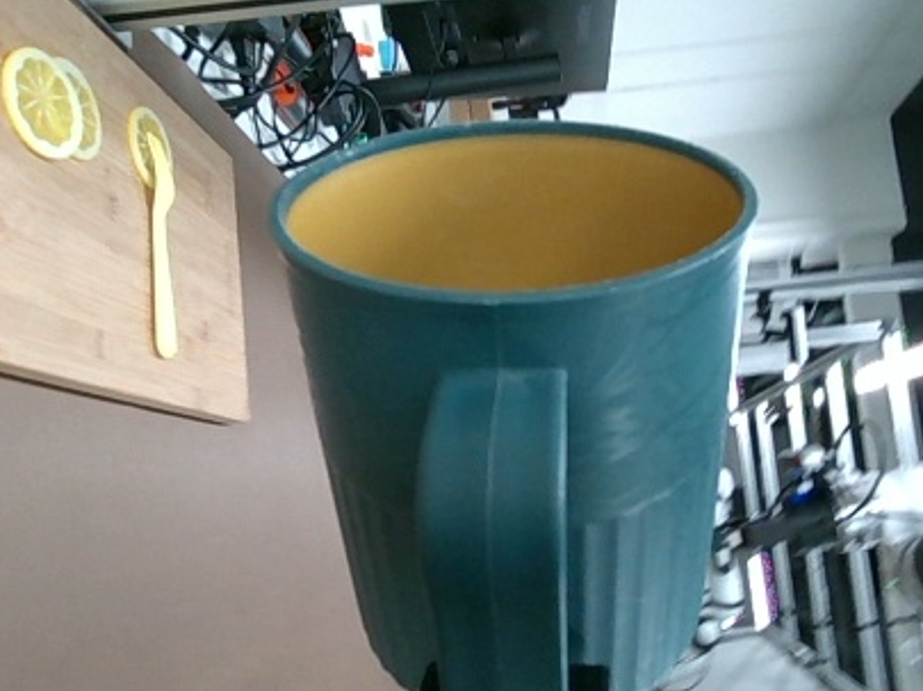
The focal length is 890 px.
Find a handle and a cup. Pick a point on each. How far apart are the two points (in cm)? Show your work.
Handle: at (491, 459), depth ≈ 10.9 cm
Cup: at (552, 295), depth ≈ 11.7 cm
Difference in the image plane ≈ 2.2 cm
Depth difference = 11.7 − 10.9 = 0.8 cm
Distance = √(difference in the image plane² + depth difference²) = √(2.2² + 0.8²) = 2.3 cm
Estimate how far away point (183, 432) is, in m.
0.657
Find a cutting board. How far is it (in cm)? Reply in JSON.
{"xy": [55, 279], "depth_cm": 48.5}
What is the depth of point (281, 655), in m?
0.811
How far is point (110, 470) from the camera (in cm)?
54.8
